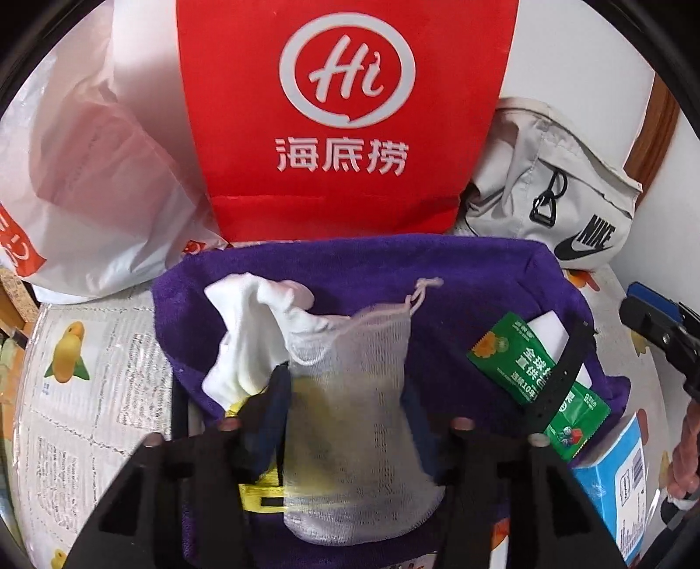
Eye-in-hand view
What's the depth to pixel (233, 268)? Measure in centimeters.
18.3
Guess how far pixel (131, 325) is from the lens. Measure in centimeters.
17.7
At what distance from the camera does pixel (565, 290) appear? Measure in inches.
7.7
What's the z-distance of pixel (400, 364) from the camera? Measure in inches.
5.4
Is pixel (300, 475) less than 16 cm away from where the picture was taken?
Yes
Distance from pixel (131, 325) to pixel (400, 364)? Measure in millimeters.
216
